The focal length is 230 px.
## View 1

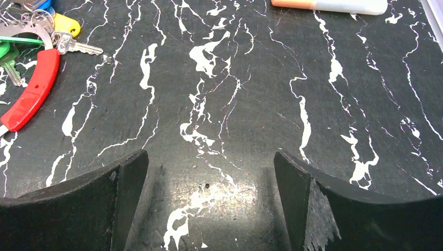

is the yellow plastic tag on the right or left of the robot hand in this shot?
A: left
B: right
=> A
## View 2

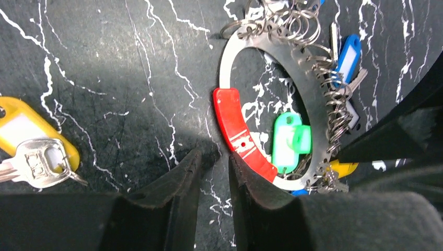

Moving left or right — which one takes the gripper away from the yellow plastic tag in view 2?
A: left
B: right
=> B
